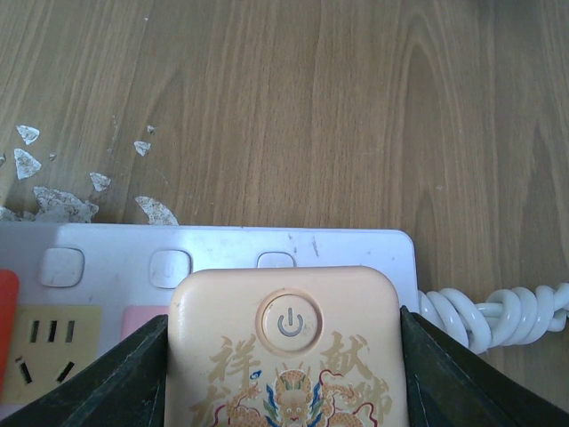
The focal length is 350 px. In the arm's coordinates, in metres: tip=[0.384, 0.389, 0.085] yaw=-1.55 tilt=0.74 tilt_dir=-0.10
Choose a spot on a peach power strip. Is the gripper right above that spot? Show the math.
Peach power strip: at (284, 347)
Spot straight below the gripper: (287, 334)
Offset right in the image ≈ -0.002 m
Offset up in the image ≈ -0.002 m
Image right, in the arm's axes = (cos(yaw), sin(yaw)) = (cos(-1.55), sin(-1.55)) = (0.021, -1.000)
Image up, in the arm's axes = (-sin(yaw), cos(yaw)) = (1.000, 0.021)
Move = offset right * image right + offset up * image up = -0.002 * (0.021, -1.000) + (-0.002) * (1.000, 0.021) = (-0.002, 0.002) m
Target = tip + move = (0.384, 0.389) + (-0.002, 0.002) = (0.382, 0.391) m
Length of the move = sqrt((-0.002)^2 + 0.002^2) = 0.003 m
Lined up (within 0.02 m)? 0.003 < 0.02, so yes
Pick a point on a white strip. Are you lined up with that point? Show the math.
White strip: at (213, 258)
Spot straight below the gripper: (287, 334)
Offset right in the image ≈ -0.025 m
Offset up in the image ≈ 0.027 m
Image right, in the arm's axes = (cos(yaw), sin(yaw)) = (cos(-1.55), sin(-1.55)) = (0.021, -1.000)
Image up, in the arm's axes = (-sin(yaw), cos(yaw)) = (1.000, 0.021)
Move = offset right * image right + offset up * image up = -0.025 * (0.021, -1.000) + 0.027 * (1.000, 0.021) = (0.026, 0.026) m
Target = tip + move = (0.384, 0.389) + (0.026, 0.026) = (0.410, 0.415) m
Length of the move = sqrt(0.026^2 + 0.026^2) = 0.037 m
Lined up (within 0.02 m)? 0.037 >= 0.02, so no
